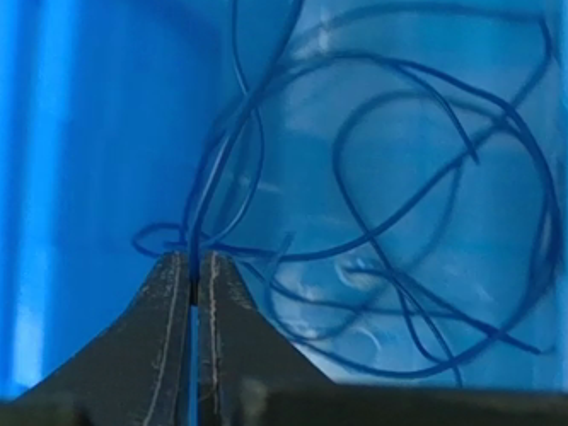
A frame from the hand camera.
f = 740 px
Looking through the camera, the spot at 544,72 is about 0.27 m away.
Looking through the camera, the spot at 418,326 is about 0.28 m away.
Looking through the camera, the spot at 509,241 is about 0.27 m away.
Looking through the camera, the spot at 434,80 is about 0.29 m away.
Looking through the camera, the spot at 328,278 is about 0.29 m away.
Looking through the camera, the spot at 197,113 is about 0.29 m away.
